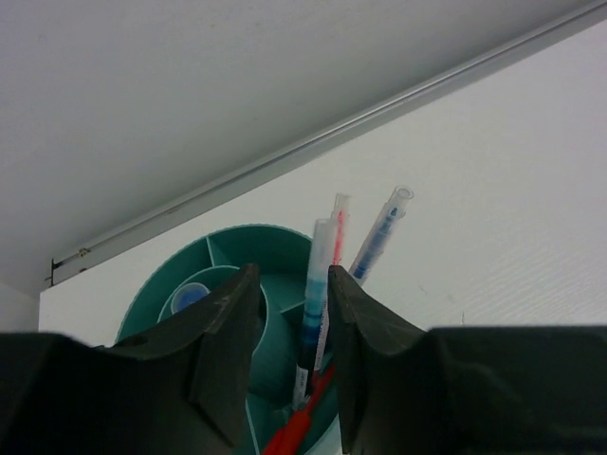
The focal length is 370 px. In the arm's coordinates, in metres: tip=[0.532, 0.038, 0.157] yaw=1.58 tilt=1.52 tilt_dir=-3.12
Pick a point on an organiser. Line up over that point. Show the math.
Organiser: pixel (270, 242)
Going straight down, the gripper lands at: (349, 375)
Error right in the picture ≈ -0.036 m
Error up in the picture ≈ 0.069 m
Picture right, in the arm's axes = (cos(yaw), sin(yaw)) = (cos(1.58), sin(1.58)) = (-0.009, 1.000)
Picture up, in the arm's axes = (-sin(yaw), cos(yaw)) = (-1.000, -0.009)
Move = error right · picture right + error up · picture up = -0.036 · (-0.009, 1.000) + 0.069 · (-1.000, -0.009) = (-0.069, -0.037) m
New position = tip + move = (0.532, 0.038) + (-0.069, -0.037) = (0.463, 0.001) m
Length of the move = √((-0.069)² + (-0.037)²) = 0.078 m
Lined up to begin with (within 0.02 m)? 0.078 ≥ 0.02, so no
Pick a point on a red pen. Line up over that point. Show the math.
Red pen: pixel (299, 429)
Going straight down, the gripper lands at: (349, 375)
Error right in the picture ≈ -0.013 m
Error up in the picture ≈ -0.048 m
Picture right, in the arm's axes = (cos(yaw), sin(yaw)) = (cos(1.58), sin(1.58)) = (-0.009, 1.000)
Picture up, in the arm's axes = (-sin(yaw), cos(yaw)) = (-1.000, -0.009)
Move = error right · picture right + error up · picture up = -0.013 · (-0.009, 1.000) + (-0.048) · (-1.000, -0.009) = (0.048, -0.013) m
New position = tip + move = (0.532, 0.038) + (0.048, -0.013) = (0.580, 0.025) m
Length of the move = √(0.048² + (-0.013)²) = 0.050 m
Lined up to begin with (within 0.02 m)? 0.050 ≥ 0.02, so no
